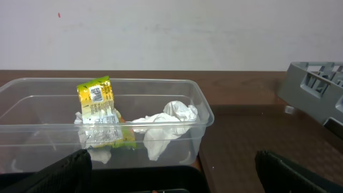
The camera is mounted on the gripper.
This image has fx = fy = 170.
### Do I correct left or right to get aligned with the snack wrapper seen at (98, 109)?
Left

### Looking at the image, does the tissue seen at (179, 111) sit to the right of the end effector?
Yes

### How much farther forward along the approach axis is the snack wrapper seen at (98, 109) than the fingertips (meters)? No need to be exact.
0.17 m

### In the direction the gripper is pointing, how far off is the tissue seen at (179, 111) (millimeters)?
198 mm

